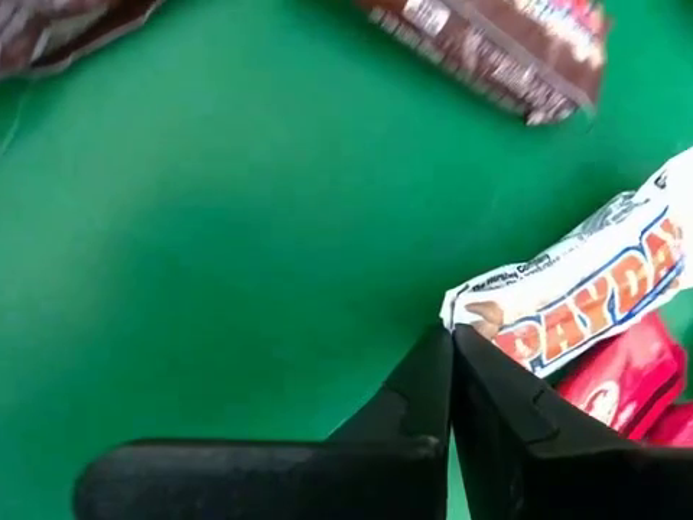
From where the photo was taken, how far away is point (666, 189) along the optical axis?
12.6 centimetres

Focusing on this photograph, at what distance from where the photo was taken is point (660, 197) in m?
0.12

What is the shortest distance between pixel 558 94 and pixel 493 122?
1.8cm

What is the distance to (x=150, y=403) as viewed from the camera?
0.10 meters

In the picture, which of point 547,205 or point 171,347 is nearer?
point 171,347

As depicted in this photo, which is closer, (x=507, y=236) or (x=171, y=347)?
(x=171, y=347)

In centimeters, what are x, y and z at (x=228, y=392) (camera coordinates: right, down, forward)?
(-2.6, 2.9, 10.6)

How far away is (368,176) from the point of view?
11.5 cm

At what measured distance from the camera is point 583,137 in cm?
13.8

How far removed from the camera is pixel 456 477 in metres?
0.12

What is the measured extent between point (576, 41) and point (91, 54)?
109 mm

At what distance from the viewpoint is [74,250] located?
0.316 feet

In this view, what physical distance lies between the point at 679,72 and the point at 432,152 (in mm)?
105

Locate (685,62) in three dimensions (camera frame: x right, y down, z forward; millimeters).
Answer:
(118, -69, 152)

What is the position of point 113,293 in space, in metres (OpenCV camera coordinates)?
(-0.047, 0.007, 0.098)

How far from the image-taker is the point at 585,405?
124mm

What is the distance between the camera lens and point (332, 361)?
113mm

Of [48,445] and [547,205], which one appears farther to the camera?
[547,205]

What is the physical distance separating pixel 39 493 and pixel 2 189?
0.191 ft

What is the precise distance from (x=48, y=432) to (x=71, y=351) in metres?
0.02
